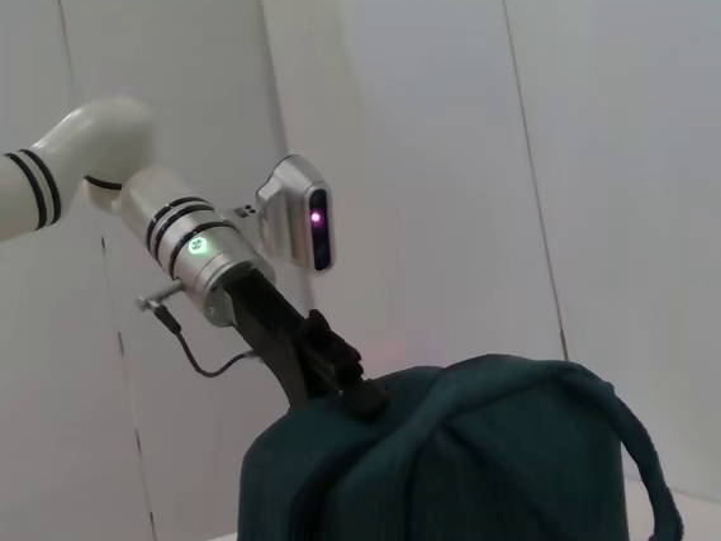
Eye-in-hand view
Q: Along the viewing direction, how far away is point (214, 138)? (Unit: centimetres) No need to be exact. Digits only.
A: 153
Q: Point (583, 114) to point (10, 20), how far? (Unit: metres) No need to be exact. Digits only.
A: 1.16
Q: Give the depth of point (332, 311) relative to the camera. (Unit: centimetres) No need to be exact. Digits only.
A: 144
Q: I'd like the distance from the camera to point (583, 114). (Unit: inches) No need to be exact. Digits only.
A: 28
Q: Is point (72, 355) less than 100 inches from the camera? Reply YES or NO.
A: YES
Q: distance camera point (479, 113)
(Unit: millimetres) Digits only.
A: 860
